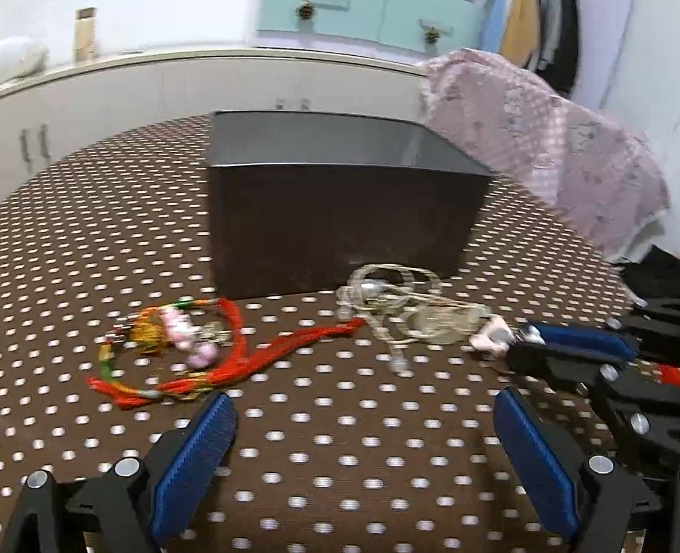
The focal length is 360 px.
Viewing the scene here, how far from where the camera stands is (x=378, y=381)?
0.142m

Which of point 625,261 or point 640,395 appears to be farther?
point 625,261

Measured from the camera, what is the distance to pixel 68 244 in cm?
18.0

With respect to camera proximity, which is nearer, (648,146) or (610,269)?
(610,269)

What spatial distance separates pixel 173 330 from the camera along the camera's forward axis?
0.137 metres

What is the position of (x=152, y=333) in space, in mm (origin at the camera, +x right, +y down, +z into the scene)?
(-76, 22, 130)

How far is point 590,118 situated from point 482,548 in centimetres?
95.2

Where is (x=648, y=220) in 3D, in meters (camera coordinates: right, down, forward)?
(1.060, -0.215, 0.889)

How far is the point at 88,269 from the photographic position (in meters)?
0.166

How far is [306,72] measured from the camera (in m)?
0.862

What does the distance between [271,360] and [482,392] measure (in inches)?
3.63

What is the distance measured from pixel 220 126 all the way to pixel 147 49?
130.5cm

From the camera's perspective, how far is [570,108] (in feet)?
2.098

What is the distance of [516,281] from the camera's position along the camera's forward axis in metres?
0.217

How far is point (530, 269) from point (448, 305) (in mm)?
94

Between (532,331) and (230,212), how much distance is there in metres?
0.140

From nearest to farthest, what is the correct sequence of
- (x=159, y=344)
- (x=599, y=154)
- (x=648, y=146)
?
(x=159, y=344), (x=599, y=154), (x=648, y=146)

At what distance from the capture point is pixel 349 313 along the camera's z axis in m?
0.171

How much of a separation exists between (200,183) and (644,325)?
0.299 m

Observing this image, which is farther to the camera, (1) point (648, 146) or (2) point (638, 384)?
(1) point (648, 146)

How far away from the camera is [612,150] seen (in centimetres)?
74.6

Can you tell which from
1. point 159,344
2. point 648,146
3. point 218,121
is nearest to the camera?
point 159,344

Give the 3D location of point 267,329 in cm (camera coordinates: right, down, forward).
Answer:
(-3.2, 2.3, 15.5)
